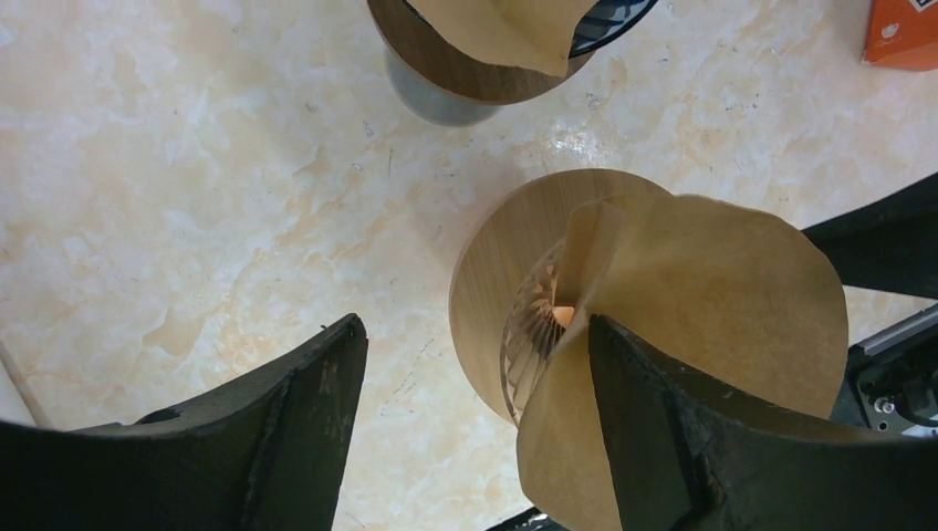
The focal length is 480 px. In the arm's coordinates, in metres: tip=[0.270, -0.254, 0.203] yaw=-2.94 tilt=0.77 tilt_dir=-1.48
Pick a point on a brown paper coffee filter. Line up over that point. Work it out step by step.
Brown paper coffee filter: pixel (506, 32)
Going straight down, the gripper lands at: (465, 301)
Error right in the image ≈ 0.004 m
Error up in the image ≈ 0.079 m
Image right, in the arm's axes = (cos(yaw), sin(yaw)) = (cos(-2.94), sin(-2.94)) = (-0.980, -0.200)
Image up, in the arm's axes = (-sin(yaw), cos(yaw)) = (0.200, -0.980)
Move = error right · image right + error up · image up = 0.004 · (-0.980, -0.200) + 0.079 · (0.200, -0.980) = (0.012, -0.078) m
New position = tip + move = (0.270, -0.254) + (0.012, -0.078) = (0.282, -0.332) m
Length of the move = √(0.012² + (-0.078)²) = 0.079 m
Lined up to begin with (within 0.02 m)? 0.079 ≥ 0.02, so no
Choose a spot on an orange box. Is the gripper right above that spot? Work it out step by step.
Orange box: pixel (913, 39)
Going straight down, the gripper lands at: (465, 301)
Error right in the image ≈ 0.309 m
Error up in the image ≈ 0.152 m
Image right, in the arm's axes = (cos(yaw), sin(yaw)) = (cos(-2.94), sin(-2.94)) = (-0.980, -0.200)
Image up, in the arm's axes = (-sin(yaw), cos(yaw)) = (0.200, -0.980)
Move = error right · image right + error up · image up = 0.309 · (-0.980, -0.200) + 0.152 · (0.200, -0.980) = (-0.272, -0.211) m
New position = tip + move = (0.270, -0.254) + (-0.272, -0.211) = (-0.002, -0.465) m
Length of the move = √((-0.272)² + (-0.211)²) = 0.344 m
Lined up (within 0.02 m)? 0.344 ≥ 0.02, so no
